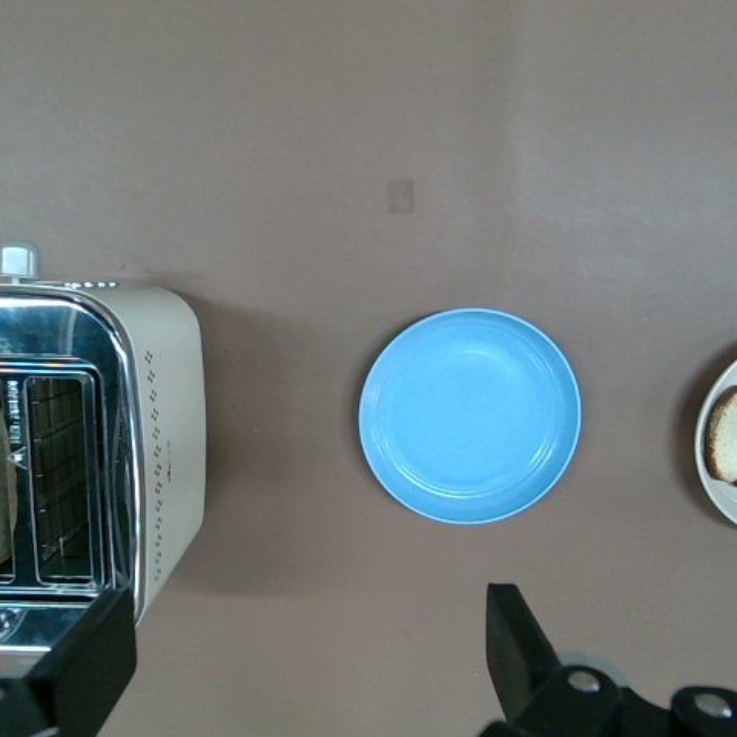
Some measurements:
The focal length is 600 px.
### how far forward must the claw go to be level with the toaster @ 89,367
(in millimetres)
About 206 millimeters

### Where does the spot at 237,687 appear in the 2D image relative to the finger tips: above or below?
Below

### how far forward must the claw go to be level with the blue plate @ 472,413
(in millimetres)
About 383 millimeters

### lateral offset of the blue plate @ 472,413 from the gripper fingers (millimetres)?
Right by 120 millimeters

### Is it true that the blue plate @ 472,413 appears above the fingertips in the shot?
Yes

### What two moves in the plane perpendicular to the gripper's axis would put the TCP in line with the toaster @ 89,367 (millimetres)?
Left by 152 millimeters / up by 49 millimeters

